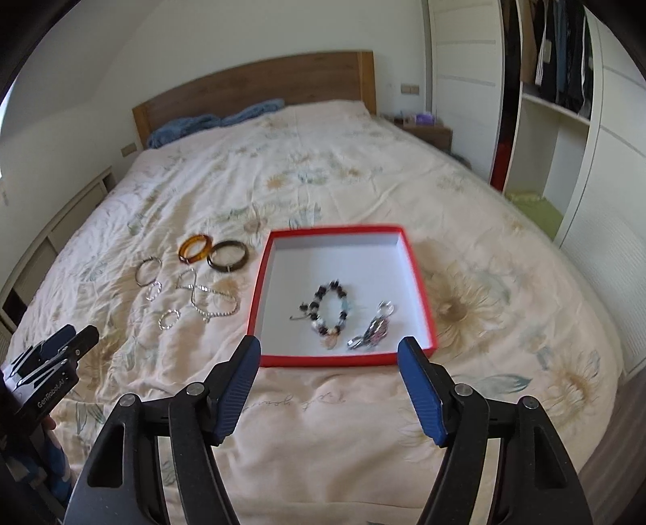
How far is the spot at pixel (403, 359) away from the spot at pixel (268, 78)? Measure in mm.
I get 1892 mm.
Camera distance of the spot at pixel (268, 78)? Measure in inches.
The spot at pixel (268, 78) sits about 50.7 in away.
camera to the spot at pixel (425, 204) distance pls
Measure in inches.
Somewhere near 17.7 in.
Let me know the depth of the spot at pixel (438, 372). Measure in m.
Somewhere near 0.083 m.
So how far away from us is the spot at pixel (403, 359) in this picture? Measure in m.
I'd estimate 0.106 m.
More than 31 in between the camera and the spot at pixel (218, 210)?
No.
